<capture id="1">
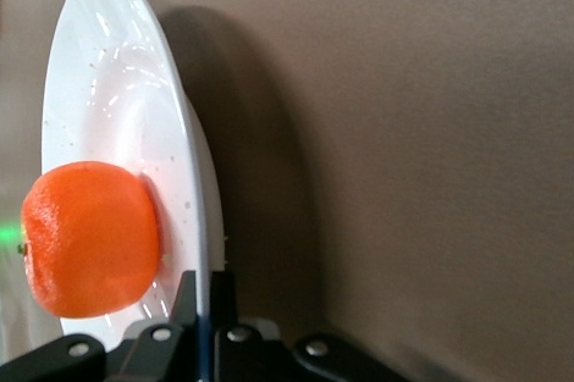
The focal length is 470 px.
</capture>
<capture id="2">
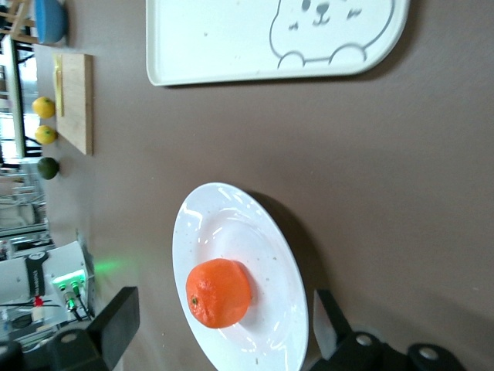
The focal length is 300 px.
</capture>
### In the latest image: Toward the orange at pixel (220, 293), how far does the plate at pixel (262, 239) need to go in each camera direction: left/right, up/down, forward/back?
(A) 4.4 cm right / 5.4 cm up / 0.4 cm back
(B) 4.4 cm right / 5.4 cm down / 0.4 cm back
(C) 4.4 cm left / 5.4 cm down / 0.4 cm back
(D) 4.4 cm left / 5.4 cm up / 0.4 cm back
C

